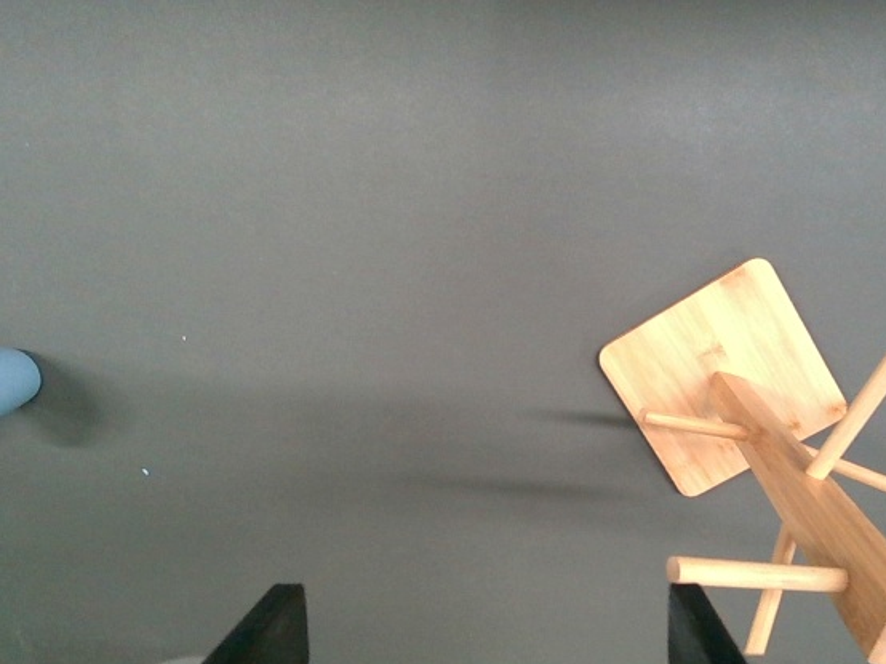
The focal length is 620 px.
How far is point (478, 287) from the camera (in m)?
0.54
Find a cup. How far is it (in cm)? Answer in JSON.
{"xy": [13, 383], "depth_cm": 57.6}
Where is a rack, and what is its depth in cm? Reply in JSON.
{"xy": [768, 426], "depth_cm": 39.1}
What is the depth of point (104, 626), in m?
0.68
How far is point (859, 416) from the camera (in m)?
0.30
